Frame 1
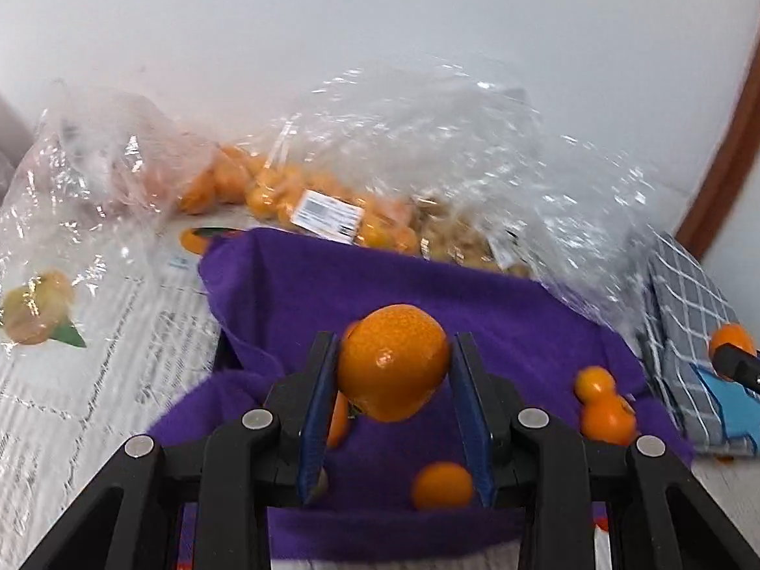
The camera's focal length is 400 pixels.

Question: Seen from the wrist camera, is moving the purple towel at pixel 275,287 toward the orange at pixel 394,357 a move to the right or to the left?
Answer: Right

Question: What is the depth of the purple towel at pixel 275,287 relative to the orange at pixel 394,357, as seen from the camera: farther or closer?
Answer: Farther

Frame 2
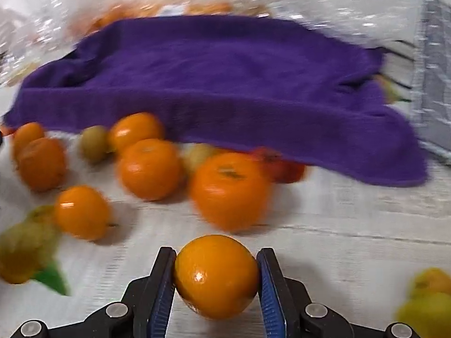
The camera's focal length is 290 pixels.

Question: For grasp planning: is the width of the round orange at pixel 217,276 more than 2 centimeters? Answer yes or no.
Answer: Yes

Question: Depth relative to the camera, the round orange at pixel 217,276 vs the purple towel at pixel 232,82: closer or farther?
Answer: Closer

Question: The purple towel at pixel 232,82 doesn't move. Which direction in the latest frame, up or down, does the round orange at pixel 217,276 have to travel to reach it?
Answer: Up

